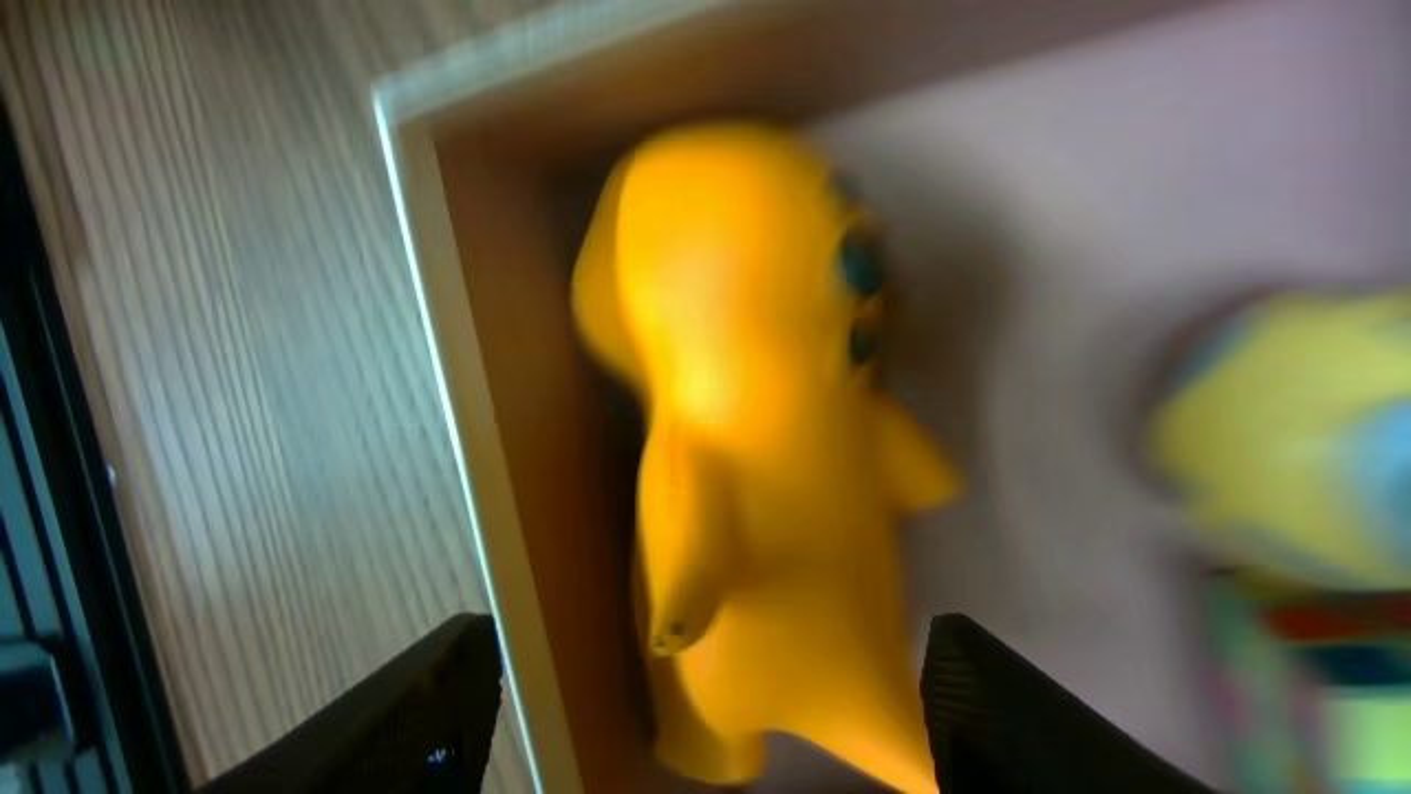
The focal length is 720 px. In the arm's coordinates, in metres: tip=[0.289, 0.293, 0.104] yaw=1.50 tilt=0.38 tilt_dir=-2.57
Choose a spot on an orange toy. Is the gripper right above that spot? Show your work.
Orange toy: at (728, 276)
Spot straight below the gripper: (747, 559)
Error right in the image ≈ -0.005 m
Error up in the image ≈ 0.051 m
Image right, in the arm's axes = (cos(yaw), sin(yaw)) = (cos(1.50), sin(1.50)) = (0.071, 0.997)
Image up, in the arm's axes = (-sin(yaw), cos(yaw)) = (-0.997, 0.071)
Move = error right × image right + error up × image up = -0.005 × (0.071, 0.997) + 0.051 × (-0.997, 0.071) = (-0.051, -0.001) m
Target = tip + move = (0.289, 0.293) + (-0.051, -0.001) = (0.238, 0.292) m
Length of the move = √((-0.051)² + (-0.001)²) = 0.051 m
Lined up (within 0.02 m)? 0.051 ≥ 0.02, so no
